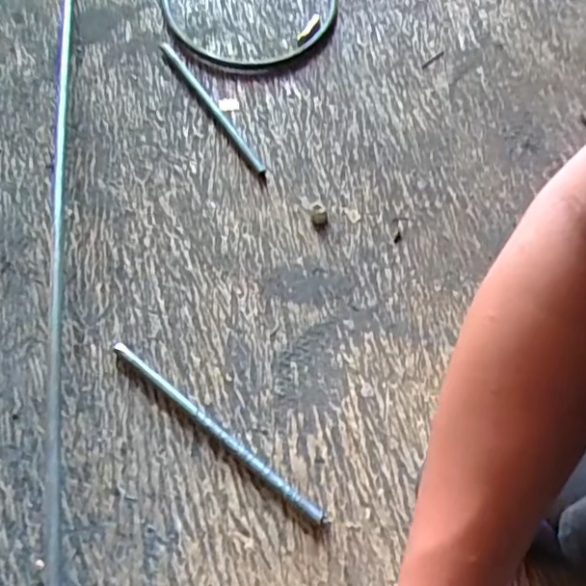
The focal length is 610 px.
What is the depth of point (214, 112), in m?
0.729
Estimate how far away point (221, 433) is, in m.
0.545
